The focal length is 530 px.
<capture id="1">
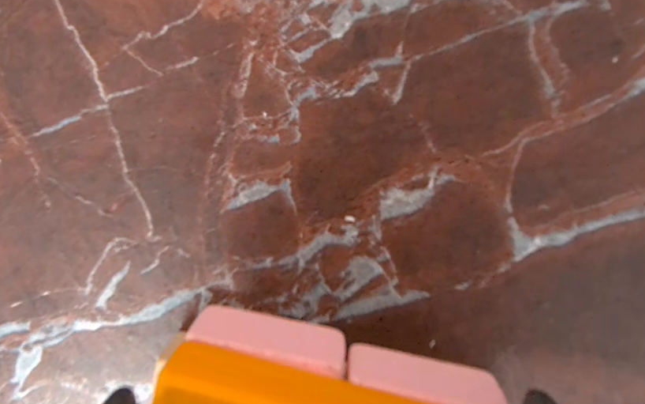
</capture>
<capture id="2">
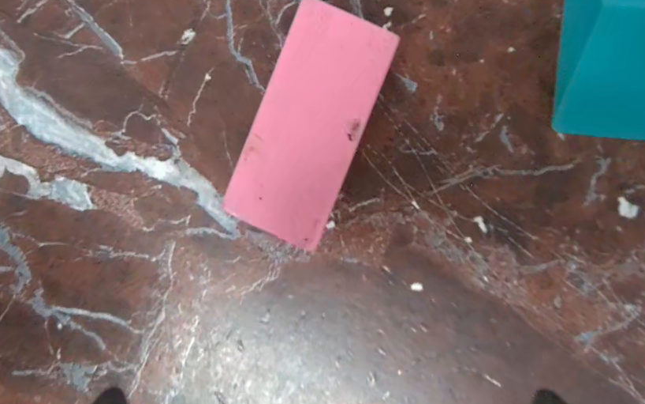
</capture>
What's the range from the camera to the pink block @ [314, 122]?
14.5 cm
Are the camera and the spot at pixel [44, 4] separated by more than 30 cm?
no
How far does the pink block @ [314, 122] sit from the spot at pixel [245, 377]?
7.8 cm
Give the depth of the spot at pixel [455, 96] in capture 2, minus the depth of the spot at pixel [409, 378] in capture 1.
5.2 cm
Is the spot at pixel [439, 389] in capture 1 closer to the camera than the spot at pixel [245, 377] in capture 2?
yes
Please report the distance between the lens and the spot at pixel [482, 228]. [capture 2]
16.2 cm
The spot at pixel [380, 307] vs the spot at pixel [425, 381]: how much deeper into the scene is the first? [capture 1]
2.6 cm
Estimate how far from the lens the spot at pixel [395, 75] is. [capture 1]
12.0 cm
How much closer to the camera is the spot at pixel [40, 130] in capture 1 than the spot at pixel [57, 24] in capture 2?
3.0 cm
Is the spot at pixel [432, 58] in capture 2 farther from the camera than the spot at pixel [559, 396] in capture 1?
yes
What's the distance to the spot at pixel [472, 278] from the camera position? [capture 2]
16.4 cm
